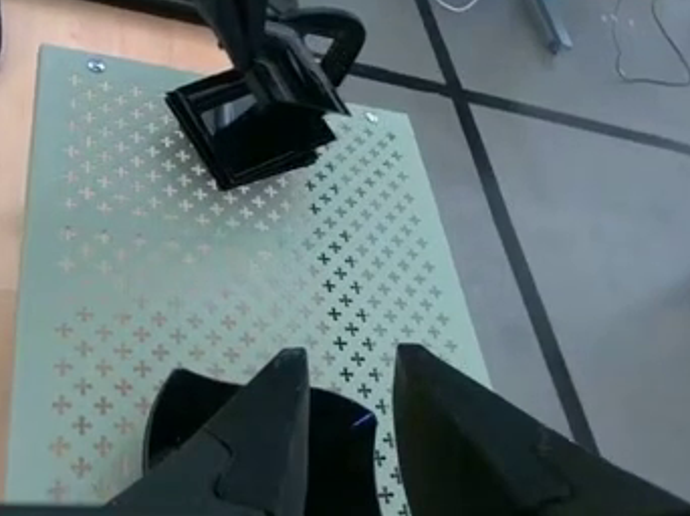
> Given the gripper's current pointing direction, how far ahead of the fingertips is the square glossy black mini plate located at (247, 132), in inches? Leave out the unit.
9.5
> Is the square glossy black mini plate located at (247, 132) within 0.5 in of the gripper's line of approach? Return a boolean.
false
